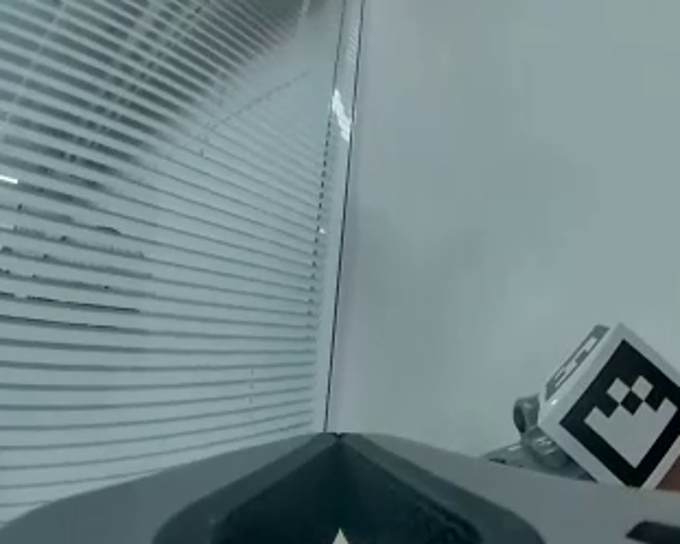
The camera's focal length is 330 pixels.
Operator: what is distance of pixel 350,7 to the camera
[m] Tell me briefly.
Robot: The camera sees pixel 350,7 at a depth of 0.755 m.
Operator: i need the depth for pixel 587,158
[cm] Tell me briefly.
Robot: Pixel 587,158 appears at a camera distance of 53.6 cm.
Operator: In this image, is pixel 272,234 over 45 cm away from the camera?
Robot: yes
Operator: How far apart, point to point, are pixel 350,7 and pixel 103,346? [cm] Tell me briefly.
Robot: In the real scene, pixel 350,7 and pixel 103,346 are separated by 96.1 cm, point to point.
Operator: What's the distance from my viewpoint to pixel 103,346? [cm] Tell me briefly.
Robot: In this image, the depth of pixel 103,346 is roughly 33.6 cm.
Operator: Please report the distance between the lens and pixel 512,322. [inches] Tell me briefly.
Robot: The estimated depth of pixel 512,322 from the camera is 22.3 in.
